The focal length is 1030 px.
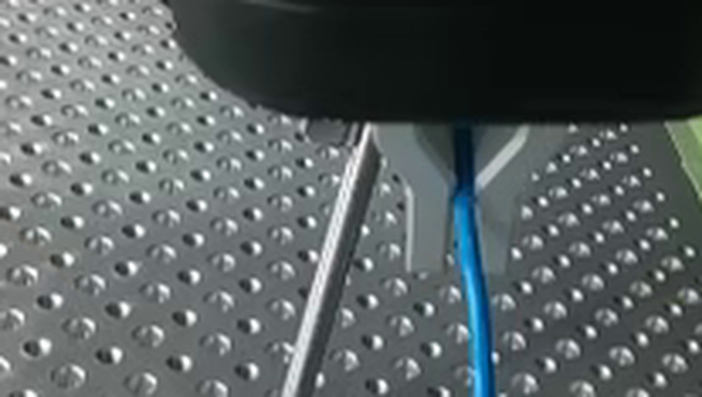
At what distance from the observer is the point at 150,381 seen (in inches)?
11.69

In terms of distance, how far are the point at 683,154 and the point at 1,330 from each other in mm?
331

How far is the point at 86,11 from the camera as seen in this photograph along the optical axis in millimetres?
472

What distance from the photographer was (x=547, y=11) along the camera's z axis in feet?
0.280

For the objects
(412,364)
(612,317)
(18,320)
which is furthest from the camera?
(612,317)

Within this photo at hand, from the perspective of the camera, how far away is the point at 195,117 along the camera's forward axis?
1.372 feet

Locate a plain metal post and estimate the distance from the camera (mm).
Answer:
(323, 310), 252 mm

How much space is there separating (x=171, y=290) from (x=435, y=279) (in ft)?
0.308

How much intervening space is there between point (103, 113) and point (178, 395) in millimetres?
150

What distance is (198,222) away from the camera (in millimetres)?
362

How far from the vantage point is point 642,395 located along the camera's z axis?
0.341 m

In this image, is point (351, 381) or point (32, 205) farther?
point (32, 205)

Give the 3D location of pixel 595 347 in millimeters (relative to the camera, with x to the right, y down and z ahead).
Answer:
(84, 52, 354)

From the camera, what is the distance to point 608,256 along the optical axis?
0.405 meters

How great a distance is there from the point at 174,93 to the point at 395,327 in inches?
5.93

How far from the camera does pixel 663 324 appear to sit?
0.377 meters

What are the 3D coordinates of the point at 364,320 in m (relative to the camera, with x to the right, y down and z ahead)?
(0.004, 0.040, 0.339)

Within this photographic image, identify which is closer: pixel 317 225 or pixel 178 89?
pixel 317 225
